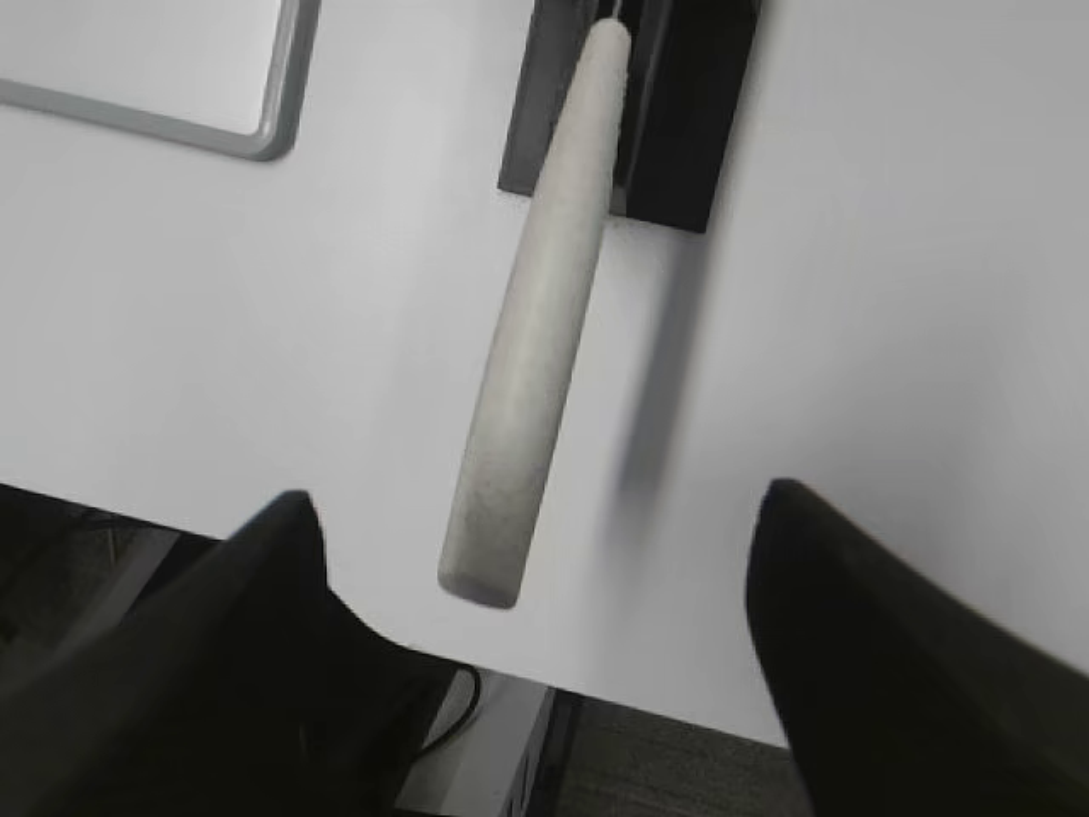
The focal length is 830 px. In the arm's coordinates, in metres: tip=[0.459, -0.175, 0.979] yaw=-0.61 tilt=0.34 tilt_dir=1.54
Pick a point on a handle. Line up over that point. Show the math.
Handle: at (535, 344)
Going straight down, the gripper lands at: (628, 367)
Error right in the image ~ -0.011 m
Error up in the image ~ 0.024 m
Image right, in the arm's axes = (cos(yaw), sin(yaw)) = (cos(-0.61), sin(-0.61)) = (0.820, -0.573)
Image up, in the arm's axes = (-sin(yaw), cos(yaw)) = (0.573, 0.820)
Move = error right * image right + error up * image up = -0.011 * (0.820, -0.573) + 0.024 * (0.573, 0.820) = (0.005, 0.026) m
Target = tip + move = (0.459, -0.175) + (0.005, 0.026) = (0.464, -0.149) m
Length of the move = sqrt(0.005**2 + 0.026**2) = 0.026 m
Already lined up (within 0.02 m)? 0.026 >= 0.02, so no
